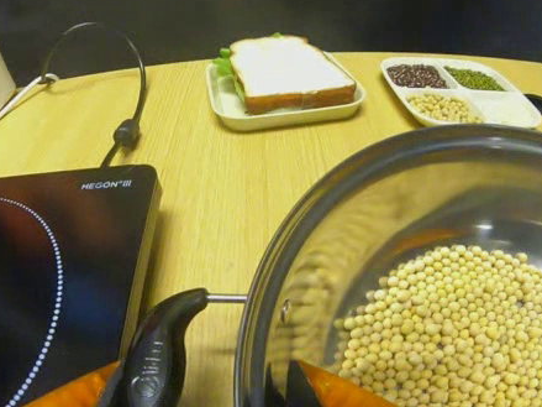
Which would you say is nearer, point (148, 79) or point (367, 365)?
point (367, 365)

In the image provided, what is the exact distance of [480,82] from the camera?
1.188ft

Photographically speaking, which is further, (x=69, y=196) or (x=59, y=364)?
(x=69, y=196)

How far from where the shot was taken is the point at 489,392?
0.15 metres

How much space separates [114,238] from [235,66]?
0.25 m

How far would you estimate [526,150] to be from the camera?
19.1cm

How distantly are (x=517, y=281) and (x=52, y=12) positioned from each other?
2.132 ft

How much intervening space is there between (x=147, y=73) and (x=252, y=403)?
0.47 metres

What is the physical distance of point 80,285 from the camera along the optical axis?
6.49 inches

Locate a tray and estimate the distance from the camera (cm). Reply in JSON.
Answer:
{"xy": [240, 115], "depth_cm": 35.1}

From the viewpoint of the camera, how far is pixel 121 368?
0.12 m

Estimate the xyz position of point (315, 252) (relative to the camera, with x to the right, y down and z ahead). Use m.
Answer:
(0.019, 0.023, 0.164)

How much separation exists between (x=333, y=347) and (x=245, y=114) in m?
0.25

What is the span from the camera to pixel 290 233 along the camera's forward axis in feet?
0.51

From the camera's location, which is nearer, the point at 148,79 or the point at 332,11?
the point at 148,79

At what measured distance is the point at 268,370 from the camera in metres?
0.12

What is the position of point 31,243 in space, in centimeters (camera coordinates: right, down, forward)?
(-12.8, 2.5, 18.3)

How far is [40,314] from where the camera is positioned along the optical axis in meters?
0.15
